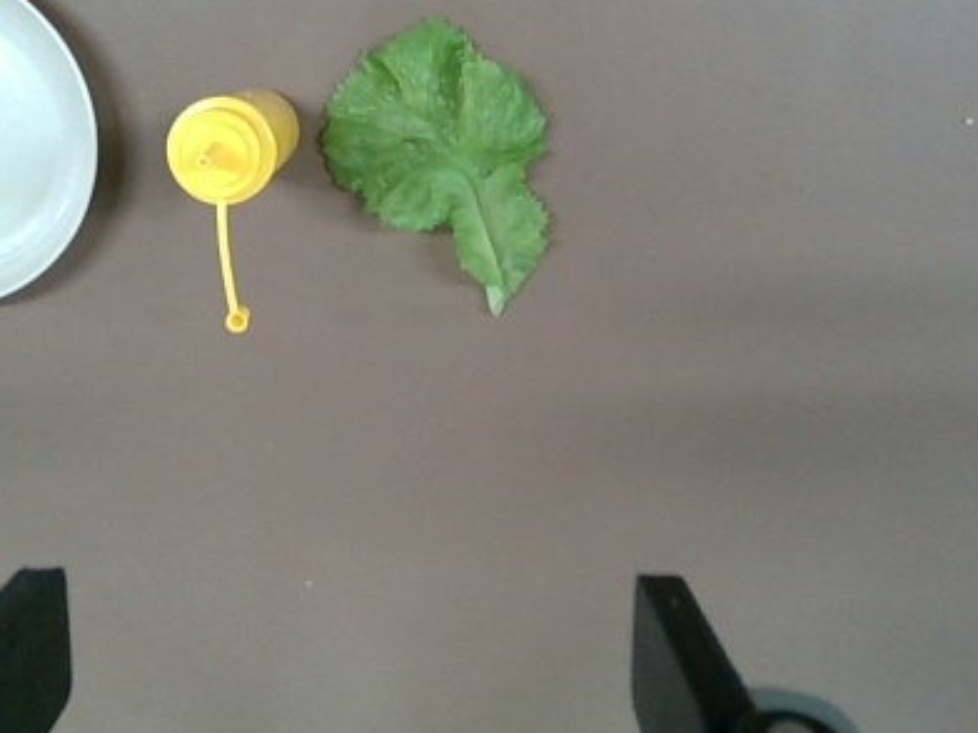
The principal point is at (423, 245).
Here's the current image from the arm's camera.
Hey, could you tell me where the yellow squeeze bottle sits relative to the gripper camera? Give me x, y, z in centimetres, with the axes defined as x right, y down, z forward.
-8.1, -4.4, 40.9

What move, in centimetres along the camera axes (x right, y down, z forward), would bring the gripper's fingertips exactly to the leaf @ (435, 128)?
1.8, -12.6, 38.2

